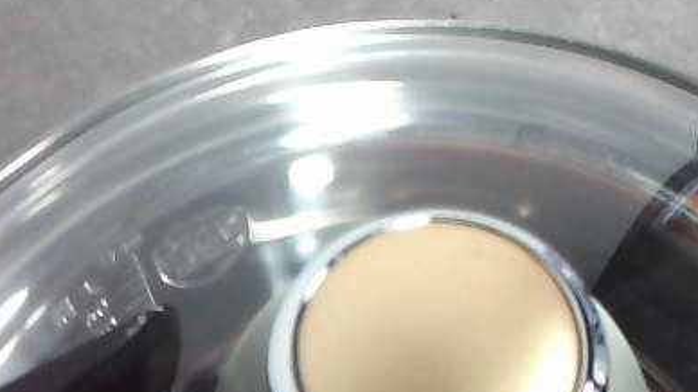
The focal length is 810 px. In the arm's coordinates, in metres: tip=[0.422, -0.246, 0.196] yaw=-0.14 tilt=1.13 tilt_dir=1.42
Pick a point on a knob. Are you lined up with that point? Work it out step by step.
Knob: pixel (438, 349)
Where the gripper would land if it went straight down: (455, 326)
Offset right in the image ≈ -0.003 m
Offset up in the image ≈ -0.014 m
Image right, in the arm's axes = (cos(yaw), sin(yaw)) = (cos(-0.14), sin(-0.14)) = (0.990, -0.140)
Image up, in the arm's axes = (-sin(yaw), cos(yaw)) = (0.140, 0.990)
Move = offset right × image right + offset up × image up = -0.003 × (0.990, -0.140) + (-0.014) × (0.140, 0.990) = (-0.005, -0.013) m
Goal = tip + move = (0.422, -0.246) + (-0.005, -0.013) = (0.417, -0.259) m
Distance to move = √((-0.005)² + (-0.013)²) = 0.014 m
Lined up (within 0.02 m)? 0.014 < 0.02, so yes
